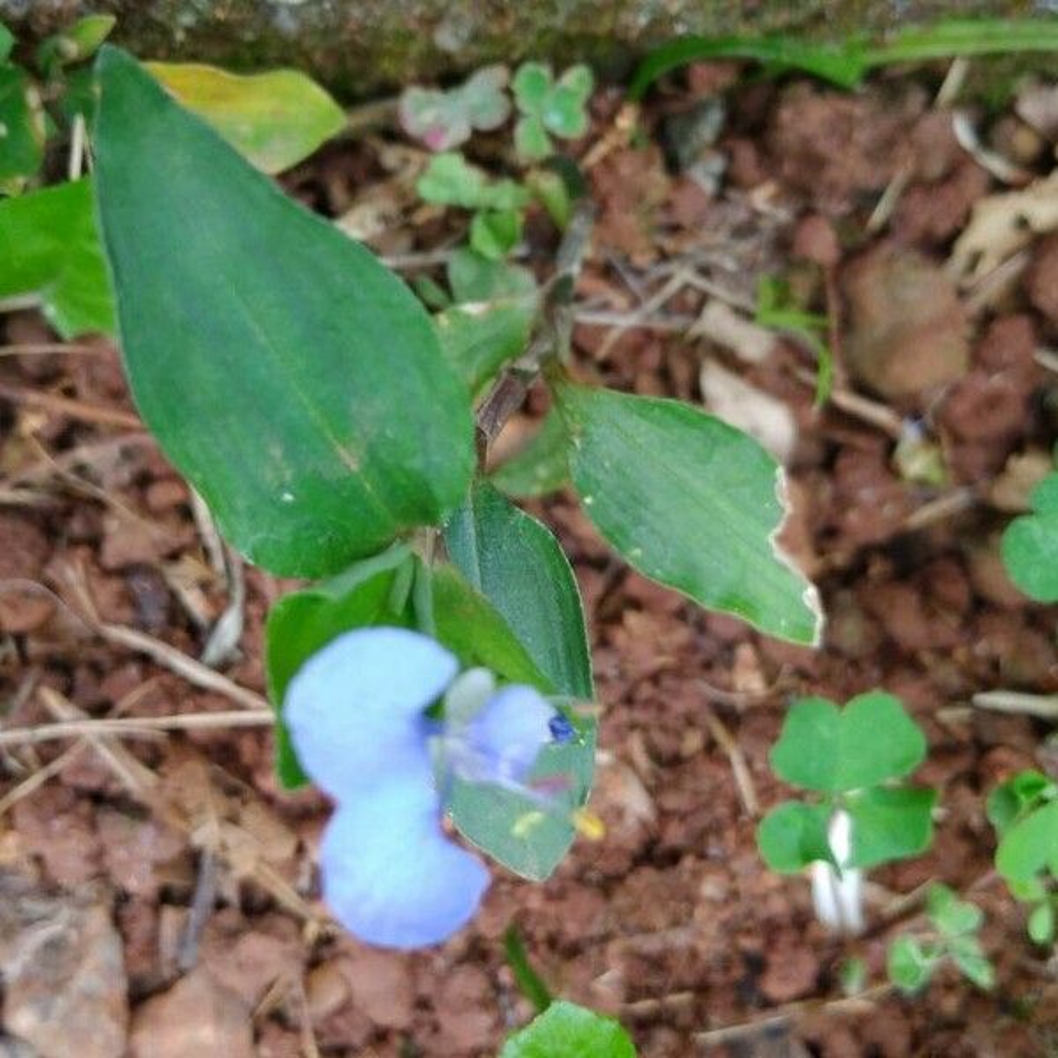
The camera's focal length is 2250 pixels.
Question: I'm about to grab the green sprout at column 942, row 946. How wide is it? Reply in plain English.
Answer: It's about 0.011 metres across.

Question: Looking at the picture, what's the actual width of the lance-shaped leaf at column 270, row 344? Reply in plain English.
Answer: The lance-shaped leaf at column 270, row 344: about 0.022 metres.

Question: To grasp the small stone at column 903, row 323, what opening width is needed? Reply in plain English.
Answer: My estimate is 0.016 metres.

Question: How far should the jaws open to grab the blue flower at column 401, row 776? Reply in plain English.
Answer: I'd put it at 0.022 metres.

